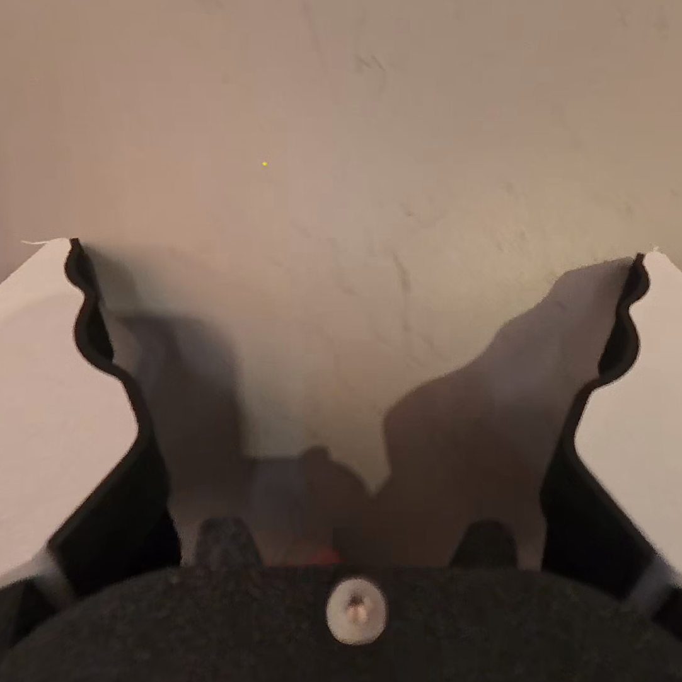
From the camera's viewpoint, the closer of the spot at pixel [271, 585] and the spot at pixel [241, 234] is the spot at pixel [271, 585].
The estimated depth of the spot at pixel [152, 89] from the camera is 5.2 in.
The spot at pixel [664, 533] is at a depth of 2.5 in.
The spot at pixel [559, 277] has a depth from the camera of 5.2 in.
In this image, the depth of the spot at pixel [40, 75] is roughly 5.2 in.
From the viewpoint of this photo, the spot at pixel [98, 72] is 5.2 in away.
